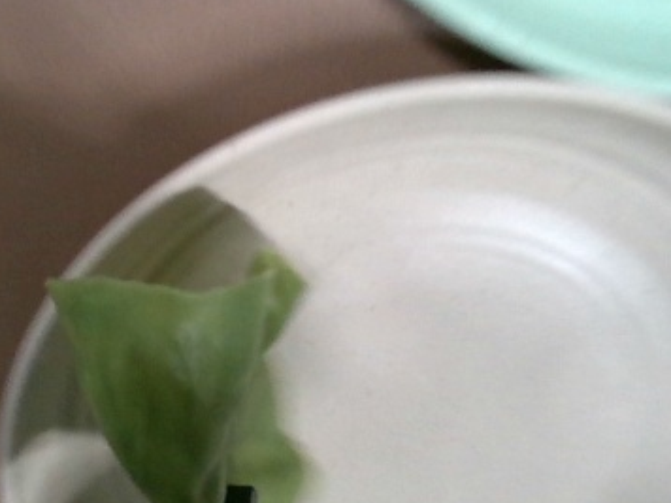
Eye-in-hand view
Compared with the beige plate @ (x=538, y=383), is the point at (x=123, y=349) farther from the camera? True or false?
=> false
